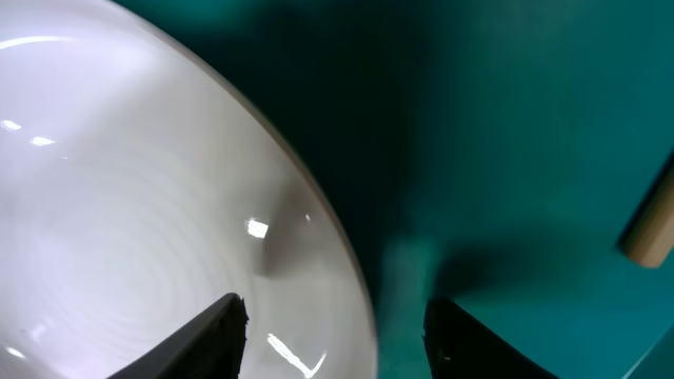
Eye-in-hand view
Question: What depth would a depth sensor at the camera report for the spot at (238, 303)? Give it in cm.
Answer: 9.1 centimetres.

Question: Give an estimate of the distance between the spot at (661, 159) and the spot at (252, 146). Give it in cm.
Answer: 9.8 centimetres.

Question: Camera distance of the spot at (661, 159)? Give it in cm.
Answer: 7.7 centimetres.

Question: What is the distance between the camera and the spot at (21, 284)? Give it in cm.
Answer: 13.5 centimetres.

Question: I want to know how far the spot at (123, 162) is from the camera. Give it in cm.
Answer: 10.4 centimetres.

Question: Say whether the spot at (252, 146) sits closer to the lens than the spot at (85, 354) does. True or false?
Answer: True.

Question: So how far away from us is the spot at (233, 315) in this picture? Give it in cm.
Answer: 8.6 centimetres.

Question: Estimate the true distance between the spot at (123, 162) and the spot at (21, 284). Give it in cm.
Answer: 8.2 centimetres.

